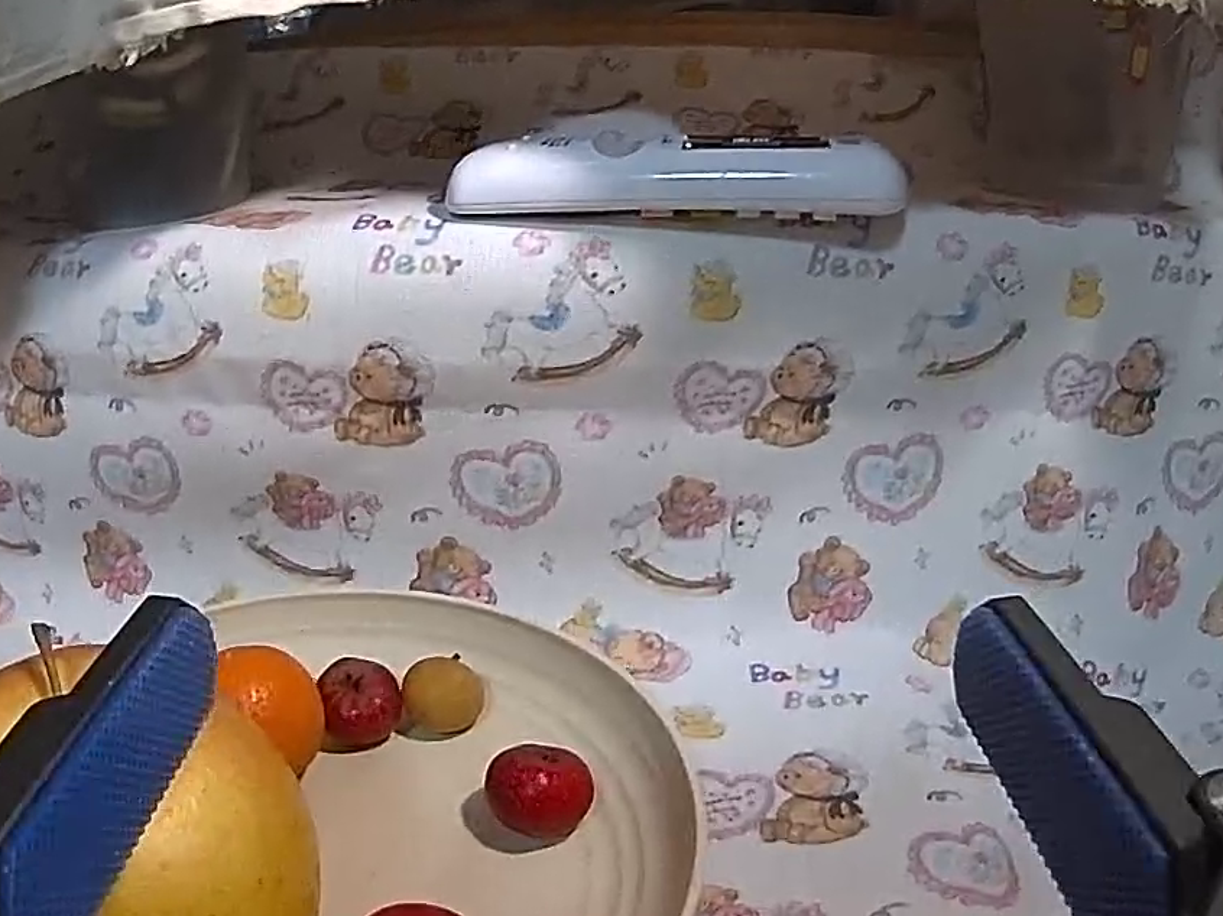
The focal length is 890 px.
Input: Compared with the small red fruit seen at (535,788), does the white remote have more room between it and the photo's top edge? Return JSON.
Output: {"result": "no"}
Input: If objects in the photo were listed from top to bottom, which of the white remote or the small red fruit seen at (535,788) would come earlier? Return JSON.
Output: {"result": "the white remote"}
